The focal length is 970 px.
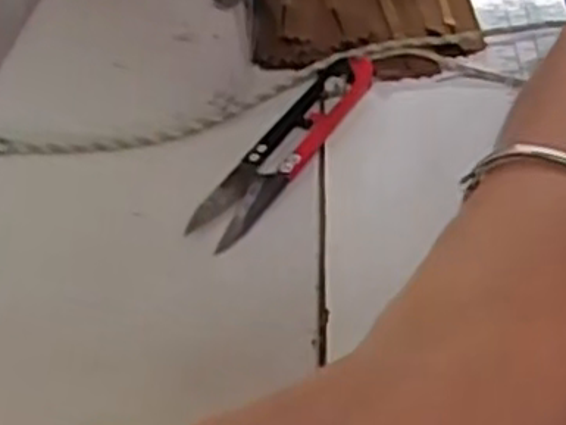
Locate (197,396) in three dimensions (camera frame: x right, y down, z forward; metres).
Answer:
(-0.025, 0.054, 0.298)

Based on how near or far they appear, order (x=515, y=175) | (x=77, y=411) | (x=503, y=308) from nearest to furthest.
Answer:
(x=503, y=308)
(x=515, y=175)
(x=77, y=411)

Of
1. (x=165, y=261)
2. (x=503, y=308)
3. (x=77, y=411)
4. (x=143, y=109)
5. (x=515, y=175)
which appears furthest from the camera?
(x=143, y=109)

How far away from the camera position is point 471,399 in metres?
0.221

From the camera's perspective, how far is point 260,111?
0.382 m

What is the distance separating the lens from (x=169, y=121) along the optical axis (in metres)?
0.372

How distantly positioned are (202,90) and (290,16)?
0.186ft

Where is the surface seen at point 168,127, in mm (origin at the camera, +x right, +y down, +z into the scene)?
(-43, -33, 374)

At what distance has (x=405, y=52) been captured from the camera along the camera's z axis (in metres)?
0.392

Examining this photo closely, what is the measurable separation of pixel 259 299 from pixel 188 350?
1.08 inches

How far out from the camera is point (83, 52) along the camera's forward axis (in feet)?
1.151

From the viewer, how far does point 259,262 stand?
328 mm

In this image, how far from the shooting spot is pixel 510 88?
1.251 feet

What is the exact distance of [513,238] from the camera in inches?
10.01

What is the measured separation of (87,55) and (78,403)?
4.88 inches

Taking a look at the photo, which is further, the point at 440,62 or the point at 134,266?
the point at 440,62

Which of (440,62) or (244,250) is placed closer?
(244,250)

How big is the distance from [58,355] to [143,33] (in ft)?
0.374

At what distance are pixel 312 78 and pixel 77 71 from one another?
0.093m

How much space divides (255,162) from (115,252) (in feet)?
0.195

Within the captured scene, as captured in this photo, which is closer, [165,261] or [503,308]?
[503,308]

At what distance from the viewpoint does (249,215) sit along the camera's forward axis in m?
0.344

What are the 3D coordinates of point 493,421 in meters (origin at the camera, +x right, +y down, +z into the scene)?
(0.047, 0.047, 0.218)
